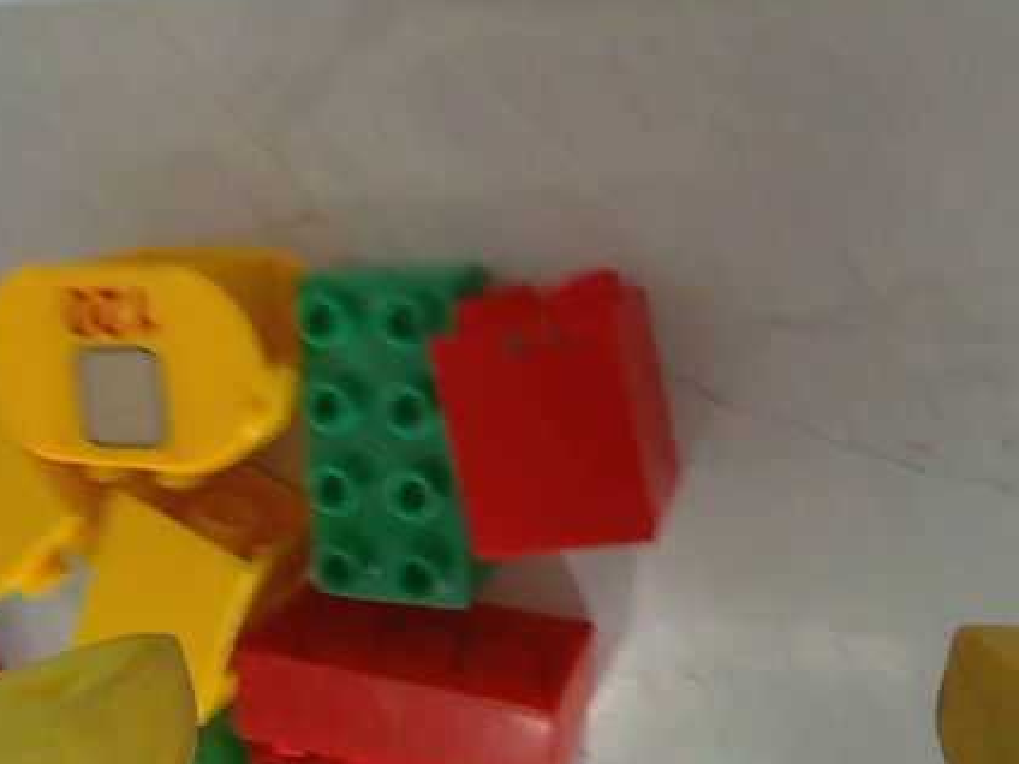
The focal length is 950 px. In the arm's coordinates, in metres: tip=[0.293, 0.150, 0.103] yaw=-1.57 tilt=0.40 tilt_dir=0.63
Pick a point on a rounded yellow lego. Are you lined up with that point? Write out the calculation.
Rounded yellow lego: pixel (118, 366)
Spot straight below the gripper: (654, 497)
Offset right in the picture: about -0.099 m
Offset up in the picture: about 0.017 m
Picture right, in the arm's axes = (cos(yaw), sin(yaw)) = (cos(-1.57), sin(-1.57)) = (0.001, -1.000)
Picture up, in the arm's axes = (-sin(yaw), cos(yaw)) = (1.000, 0.001)
Move = offset right * picture right + offset up * picture up = -0.099 * (0.001, -1.000) + 0.017 * (1.000, 0.001) = (0.017, 0.099) m
New position = tip + move = (0.293, 0.150) + (0.017, 0.099) = (0.310, 0.249) m
Length of the move = sqrt(0.017^2 + 0.099^2) = 0.100 m
Lined up (within 0.02 m)? 0.100 >= 0.02, so no
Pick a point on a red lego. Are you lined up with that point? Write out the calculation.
Red lego: pixel (551, 397)
Spot straight below the gripper: (654, 497)
Offset right in the picture: about -0.017 m
Offset up in the picture: about 0.015 m
Picture right, in the arm's axes = (cos(yaw), sin(yaw)) = (cos(-1.57), sin(-1.57)) = (0.001, -1.000)
Picture up, in the arm's axes = (-sin(yaw), cos(yaw)) = (1.000, 0.001)
Move = offset right * picture right + offset up * picture up = -0.017 * (0.001, -1.000) + 0.015 * (1.000, 0.001) = (0.015, 0.017) m
New position = tip + move = (0.293, 0.150) + (0.015, 0.017) = (0.308, 0.167) m
Length of the move = sqrt(0.015^2 + 0.017^2) = 0.023 m
Lined up (within 0.02 m)? 0.023 >= 0.02, so no
